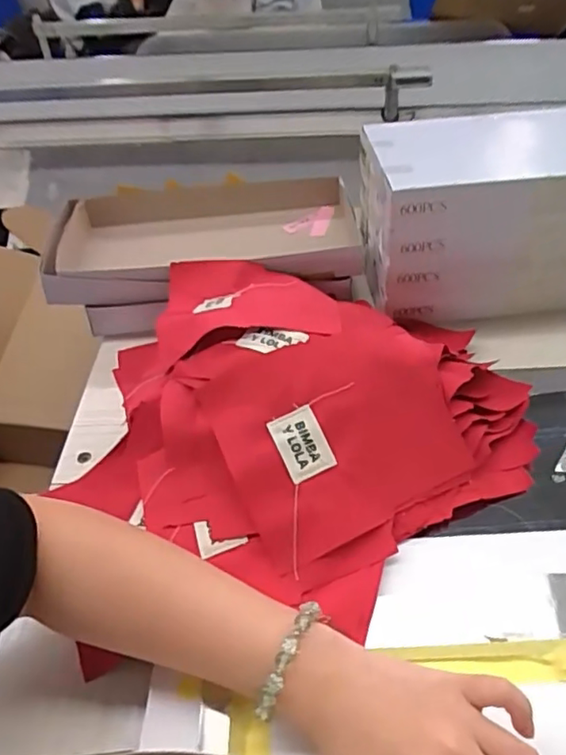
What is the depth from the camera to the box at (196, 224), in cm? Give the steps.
Edges: (40, 280), (355, 218)
Actual span across the line of sight ≈ 36.3 cm
Span in the image = √((355 − 40)² + (280 − 218)²) = 321 px
Focal length ≈ 590 px
Distance = focal length × actual span ÷ span in the image = 590 × 36.3 ÷ 321 = 66.7 cm
